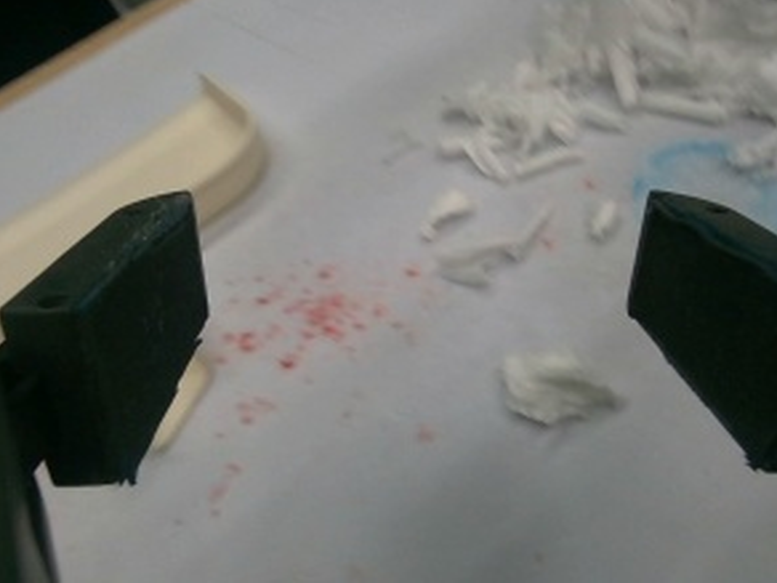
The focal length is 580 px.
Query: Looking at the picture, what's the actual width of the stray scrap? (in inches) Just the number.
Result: 1.0
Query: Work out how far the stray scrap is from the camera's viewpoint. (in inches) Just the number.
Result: 6.2
